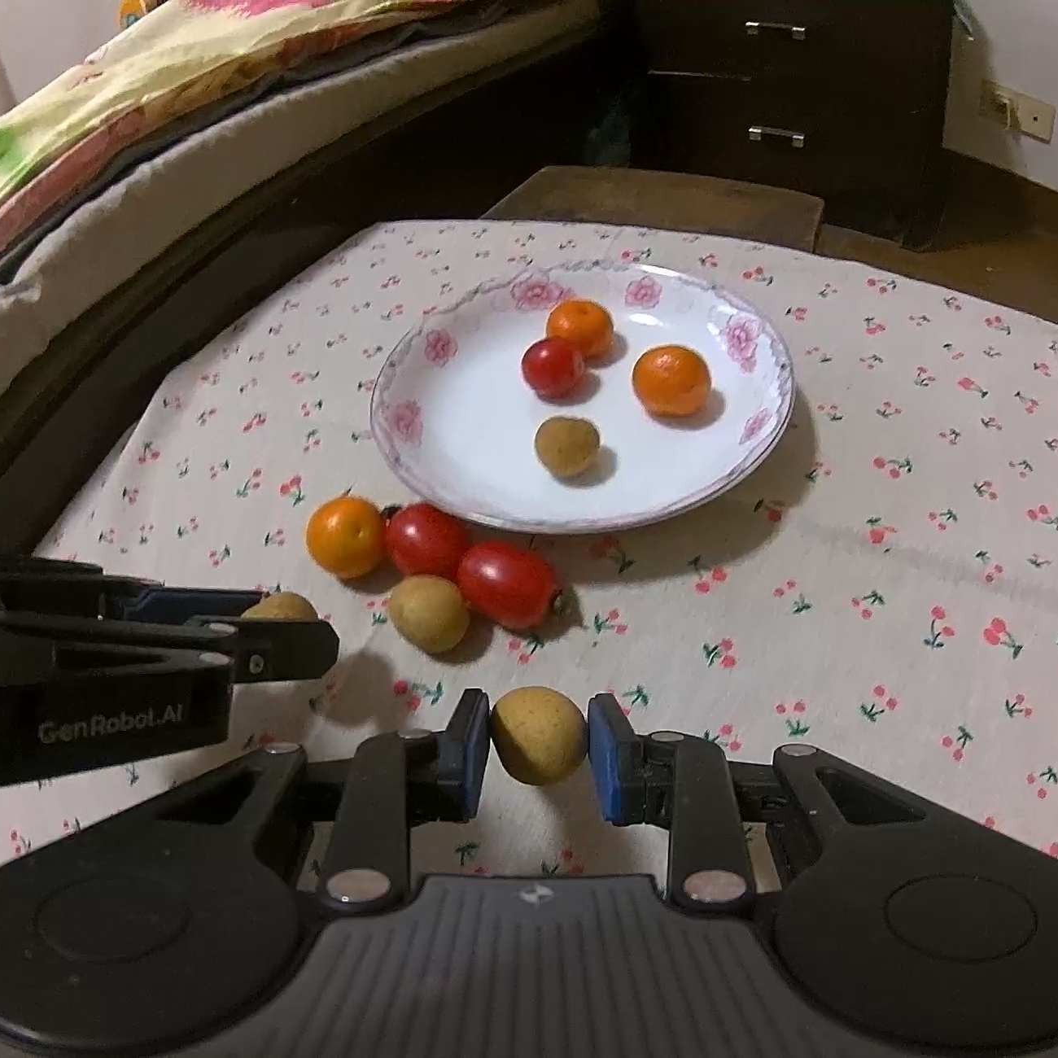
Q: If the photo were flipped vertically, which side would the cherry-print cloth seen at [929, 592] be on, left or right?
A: right
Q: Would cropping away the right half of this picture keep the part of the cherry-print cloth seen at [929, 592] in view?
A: no
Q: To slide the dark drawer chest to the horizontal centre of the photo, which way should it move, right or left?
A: left
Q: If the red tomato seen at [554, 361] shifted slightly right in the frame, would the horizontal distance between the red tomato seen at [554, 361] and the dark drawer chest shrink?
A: yes
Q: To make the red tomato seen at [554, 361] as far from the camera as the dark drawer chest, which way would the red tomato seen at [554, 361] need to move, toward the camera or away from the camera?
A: away from the camera
